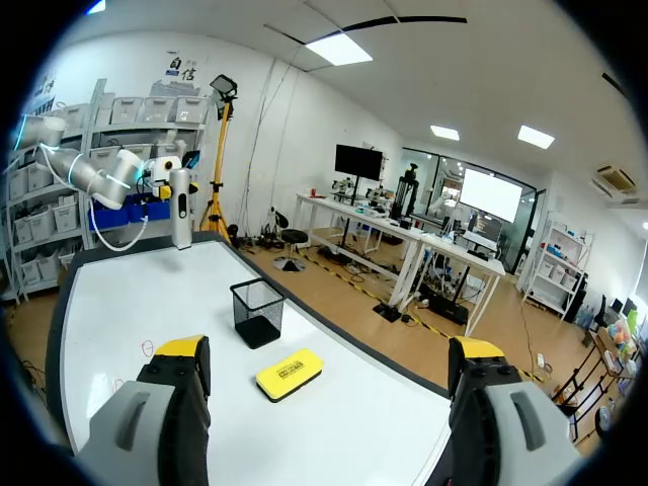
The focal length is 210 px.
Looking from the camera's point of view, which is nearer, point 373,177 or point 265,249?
point 373,177

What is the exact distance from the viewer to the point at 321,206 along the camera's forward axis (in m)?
2.318

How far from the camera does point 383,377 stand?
32.8cm

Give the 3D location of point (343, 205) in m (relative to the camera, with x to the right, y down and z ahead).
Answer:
(0.166, -0.506, 2.472)

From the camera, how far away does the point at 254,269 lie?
24.23 inches

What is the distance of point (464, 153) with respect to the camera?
4.359 meters

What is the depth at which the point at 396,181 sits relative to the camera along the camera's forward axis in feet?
18.438

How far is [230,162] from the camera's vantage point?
84.45 inches

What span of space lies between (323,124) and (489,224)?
9.076ft

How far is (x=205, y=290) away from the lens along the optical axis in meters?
0.455

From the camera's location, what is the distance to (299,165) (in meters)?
2.965

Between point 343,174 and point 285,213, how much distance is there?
56.37 inches

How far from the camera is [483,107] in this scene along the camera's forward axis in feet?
6.505

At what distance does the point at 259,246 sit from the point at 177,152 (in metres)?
1.634

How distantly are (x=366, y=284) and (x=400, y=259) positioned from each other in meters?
1.226

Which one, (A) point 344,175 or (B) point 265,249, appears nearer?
(B) point 265,249

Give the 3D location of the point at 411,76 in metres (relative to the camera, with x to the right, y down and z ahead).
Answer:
(1.094, -2.290, 2.002)

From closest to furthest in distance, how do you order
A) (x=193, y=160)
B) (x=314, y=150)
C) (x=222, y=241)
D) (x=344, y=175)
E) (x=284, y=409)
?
1. (x=284, y=409)
2. (x=222, y=241)
3. (x=193, y=160)
4. (x=314, y=150)
5. (x=344, y=175)

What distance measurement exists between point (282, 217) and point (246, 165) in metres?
0.954

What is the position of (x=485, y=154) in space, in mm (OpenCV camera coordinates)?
(3799, -2282, 3799)

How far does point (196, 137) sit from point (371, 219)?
1.921 metres

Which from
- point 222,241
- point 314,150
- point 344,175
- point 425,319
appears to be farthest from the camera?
point 344,175

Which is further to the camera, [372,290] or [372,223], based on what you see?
[372,290]
